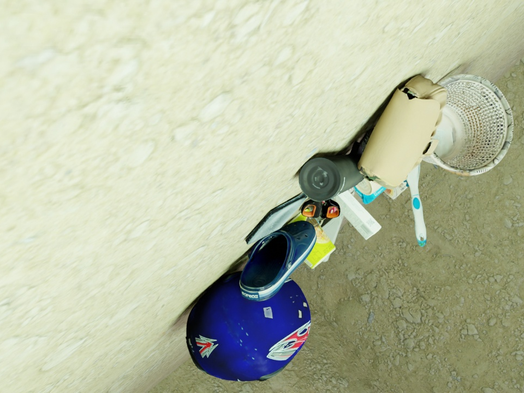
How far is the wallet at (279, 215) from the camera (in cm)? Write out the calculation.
Opposite edges: (245, 239), (307, 198)
Real span across the view ≈ 14.1 cm
Span in the image = √((307 - 245)² + (239 - 198)²) = 74 px
Focal length ≈ 500 px
Distance = focal length × real span / span in the image = 500 × 14.1 / 74 = 95.3 cm
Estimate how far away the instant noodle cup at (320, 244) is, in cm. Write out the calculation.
Opposite edges: (294, 218), (324, 261)
Real span across the view ≈ 13.1 cm
Span in the image = √((324 - 294)² + (261 - 218)²) = 52 px
Distance = focal length × real span / span in the image = 500 × 13.1 / 52 = 126.0 cm
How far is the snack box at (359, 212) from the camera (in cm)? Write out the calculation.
Opposite edges: (338, 195), (374, 234)
Real span across the view ≈ 12.2 cm
Span in the image = √((374 - 338)² + (234 - 195)²) = 53 px
Distance = focal length × real span / span in the image = 500 × 12.2 / 53 = 115.1 cm
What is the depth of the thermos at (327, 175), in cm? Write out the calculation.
Opposite edges: (298, 177), (363, 177)
Real span across the view ≈ 11.5 cm
Span in the image = 363 - 298 = 65 px
Distance = focal length × real span / span in the image = 500 × 11.5 / 65 = 88.5 cm
